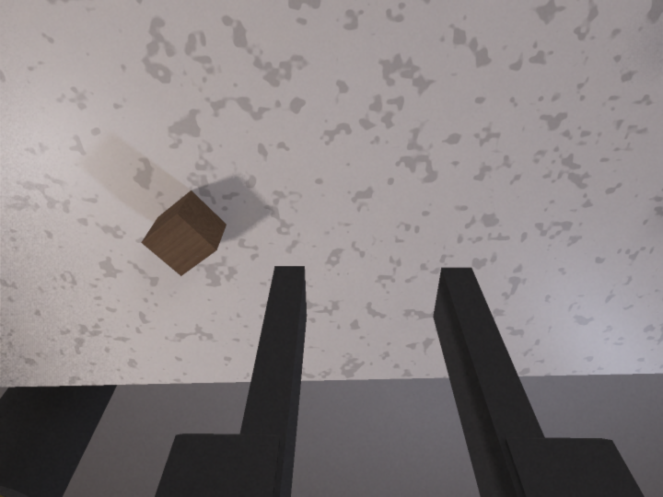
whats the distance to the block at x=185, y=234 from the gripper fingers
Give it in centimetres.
11.6 cm.
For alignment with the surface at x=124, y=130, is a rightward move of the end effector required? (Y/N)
N.
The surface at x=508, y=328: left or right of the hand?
Right.
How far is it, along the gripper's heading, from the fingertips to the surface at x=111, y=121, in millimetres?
102 mm.
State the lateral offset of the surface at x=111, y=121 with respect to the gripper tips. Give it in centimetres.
Left 11.5 cm.
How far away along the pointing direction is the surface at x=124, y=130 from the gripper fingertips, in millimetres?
102 mm.
